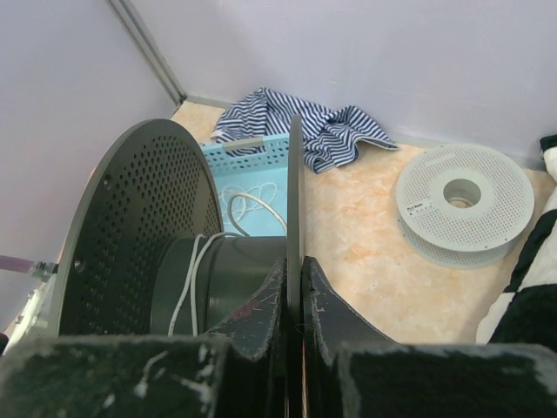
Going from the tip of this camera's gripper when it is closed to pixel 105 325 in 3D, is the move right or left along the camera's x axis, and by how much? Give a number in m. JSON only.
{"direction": "left", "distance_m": 0.063}

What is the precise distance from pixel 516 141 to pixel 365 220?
30.5 centimetres

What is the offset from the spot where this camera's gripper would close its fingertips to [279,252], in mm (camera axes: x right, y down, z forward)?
(-8, -3, 12)

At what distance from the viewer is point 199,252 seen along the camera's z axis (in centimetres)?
17.0

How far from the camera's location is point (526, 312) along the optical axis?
1.263ft

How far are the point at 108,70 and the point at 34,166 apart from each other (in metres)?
0.254

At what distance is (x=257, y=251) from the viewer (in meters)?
0.165

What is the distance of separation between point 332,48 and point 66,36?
20.05 inches

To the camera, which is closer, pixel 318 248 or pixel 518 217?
pixel 518 217

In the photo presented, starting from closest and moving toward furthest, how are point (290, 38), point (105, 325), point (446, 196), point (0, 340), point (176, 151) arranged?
point (105, 325), point (176, 151), point (0, 340), point (446, 196), point (290, 38)

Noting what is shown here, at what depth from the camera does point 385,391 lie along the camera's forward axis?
0.030m

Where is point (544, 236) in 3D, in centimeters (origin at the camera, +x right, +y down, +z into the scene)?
(36.0, 3.7, 47.8)

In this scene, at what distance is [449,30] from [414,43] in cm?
5.9

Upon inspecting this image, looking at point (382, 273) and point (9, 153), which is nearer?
point (382, 273)

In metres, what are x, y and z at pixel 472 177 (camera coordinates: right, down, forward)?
(0.303, -0.050, 0.565)

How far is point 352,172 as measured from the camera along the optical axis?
71.5 centimetres

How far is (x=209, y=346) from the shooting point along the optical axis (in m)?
0.034

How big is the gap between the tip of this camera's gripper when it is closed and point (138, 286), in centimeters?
6.1

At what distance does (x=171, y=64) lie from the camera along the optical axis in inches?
36.73

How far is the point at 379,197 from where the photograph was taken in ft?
2.196

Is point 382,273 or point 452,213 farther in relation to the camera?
point 382,273

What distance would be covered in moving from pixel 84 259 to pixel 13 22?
0.755m

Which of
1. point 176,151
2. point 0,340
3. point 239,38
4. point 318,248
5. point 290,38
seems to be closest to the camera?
point 176,151

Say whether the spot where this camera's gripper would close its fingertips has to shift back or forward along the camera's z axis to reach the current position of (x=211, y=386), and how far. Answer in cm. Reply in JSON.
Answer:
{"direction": "back", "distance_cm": 11.7}

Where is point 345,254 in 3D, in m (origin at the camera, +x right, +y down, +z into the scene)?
(0.115, 0.077, 0.628)

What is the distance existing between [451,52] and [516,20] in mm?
99

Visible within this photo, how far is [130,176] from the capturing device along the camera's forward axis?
14.6cm
